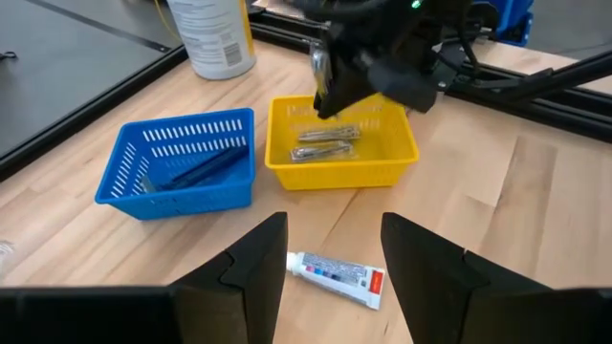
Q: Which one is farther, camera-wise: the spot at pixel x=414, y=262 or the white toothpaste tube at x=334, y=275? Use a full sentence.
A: Looking at the spot at pixel x=414, y=262 and the white toothpaste tube at x=334, y=275, the one further back is the white toothpaste tube at x=334, y=275.
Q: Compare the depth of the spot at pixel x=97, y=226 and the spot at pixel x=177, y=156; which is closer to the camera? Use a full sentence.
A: Comparing the spot at pixel x=97, y=226 and the spot at pixel x=177, y=156, the smaller distance from the camera belongs to the spot at pixel x=97, y=226.
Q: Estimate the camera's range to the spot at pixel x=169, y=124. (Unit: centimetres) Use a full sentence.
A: In this image, the depth of the spot at pixel x=169, y=124 is roughly 36.1 centimetres.
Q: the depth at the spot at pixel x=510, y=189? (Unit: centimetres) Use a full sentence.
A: The spot at pixel x=510, y=189 is at a depth of 34.2 centimetres.
